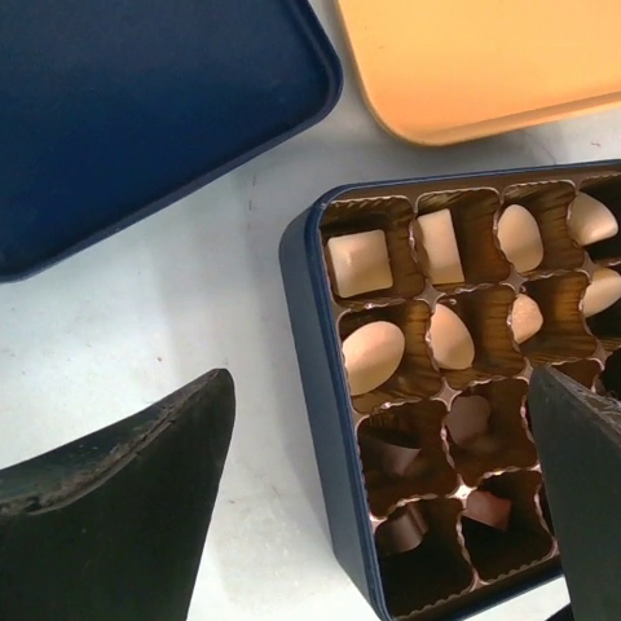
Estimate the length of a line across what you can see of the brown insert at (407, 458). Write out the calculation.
Real size ≈ 4.0 cm
Edges: (398, 406), (414, 497)
Apparent size = √((414 − 398)² + (497 − 406)²) = 92 px
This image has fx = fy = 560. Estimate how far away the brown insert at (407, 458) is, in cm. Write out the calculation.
Depth = focal length × real size ÷ apparent size = 560 × 4.0 ÷ 92 = 24.3 cm
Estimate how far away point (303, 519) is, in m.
0.262
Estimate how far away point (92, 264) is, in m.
0.232
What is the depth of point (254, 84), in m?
0.257
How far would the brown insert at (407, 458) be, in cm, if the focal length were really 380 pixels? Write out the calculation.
Depth = focal length × real size ÷ apparent size = 380 × 4.0 ÷ 92 = 16.5 cm
